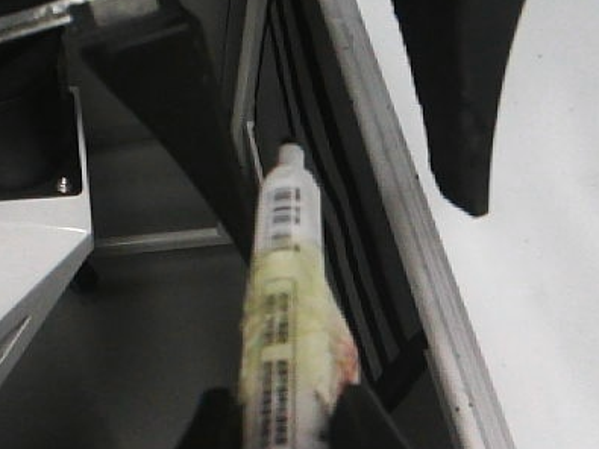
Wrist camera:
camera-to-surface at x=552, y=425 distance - 29 cm
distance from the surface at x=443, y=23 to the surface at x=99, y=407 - 103 cm
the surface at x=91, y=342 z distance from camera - 115 cm
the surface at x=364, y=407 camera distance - 10 cm
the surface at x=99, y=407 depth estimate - 110 cm
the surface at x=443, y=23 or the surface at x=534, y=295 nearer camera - the surface at x=443, y=23
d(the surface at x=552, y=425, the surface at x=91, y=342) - 96 cm
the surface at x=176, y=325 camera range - 116 cm
